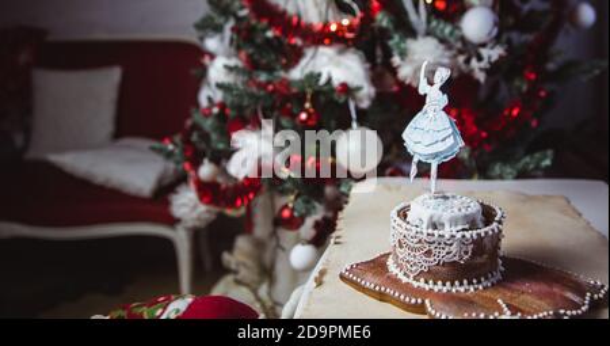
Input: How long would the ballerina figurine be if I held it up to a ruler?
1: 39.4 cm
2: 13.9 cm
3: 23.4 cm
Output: 2: 13.9 cm
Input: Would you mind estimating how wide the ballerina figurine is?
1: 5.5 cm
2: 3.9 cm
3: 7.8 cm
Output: 1: 5.5 cm
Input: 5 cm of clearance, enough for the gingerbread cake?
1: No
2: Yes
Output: 1: No
